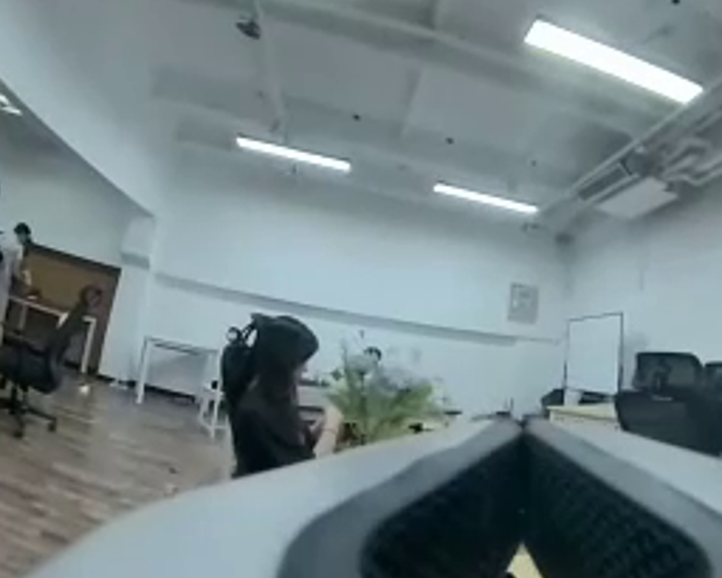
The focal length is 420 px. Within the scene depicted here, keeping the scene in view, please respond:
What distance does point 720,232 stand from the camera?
2.795 m

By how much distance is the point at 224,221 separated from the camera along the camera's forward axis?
556.8 centimetres

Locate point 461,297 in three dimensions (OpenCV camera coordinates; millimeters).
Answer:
(1287, 129, 5539)

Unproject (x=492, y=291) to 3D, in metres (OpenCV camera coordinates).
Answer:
(1.723, 0.065, 5.551)

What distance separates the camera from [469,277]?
218.95 inches

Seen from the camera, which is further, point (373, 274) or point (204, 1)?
point (373, 274)

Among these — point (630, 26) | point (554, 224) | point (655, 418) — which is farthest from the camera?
point (554, 224)

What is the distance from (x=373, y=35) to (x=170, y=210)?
12.011 ft

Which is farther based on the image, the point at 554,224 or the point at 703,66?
the point at 554,224

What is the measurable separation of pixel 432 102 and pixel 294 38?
1445 mm

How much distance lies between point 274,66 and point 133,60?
1655mm

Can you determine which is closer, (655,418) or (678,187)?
(655,418)

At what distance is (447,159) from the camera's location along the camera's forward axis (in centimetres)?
460.3

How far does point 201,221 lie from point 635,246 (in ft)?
17.335

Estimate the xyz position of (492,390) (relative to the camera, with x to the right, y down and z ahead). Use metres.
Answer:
(1.662, 1.388, 5.474)

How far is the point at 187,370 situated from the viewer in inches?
215.53

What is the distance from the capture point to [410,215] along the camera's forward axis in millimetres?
5609

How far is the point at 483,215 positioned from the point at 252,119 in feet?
10.327

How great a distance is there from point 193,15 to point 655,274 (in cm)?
516.1

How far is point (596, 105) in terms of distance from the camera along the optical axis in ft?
10.102

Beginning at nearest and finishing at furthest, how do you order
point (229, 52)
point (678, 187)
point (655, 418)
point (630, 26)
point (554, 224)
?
point (655, 418), point (630, 26), point (678, 187), point (229, 52), point (554, 224)

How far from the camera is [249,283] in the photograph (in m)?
5.526

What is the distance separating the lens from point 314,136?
15.111 ft
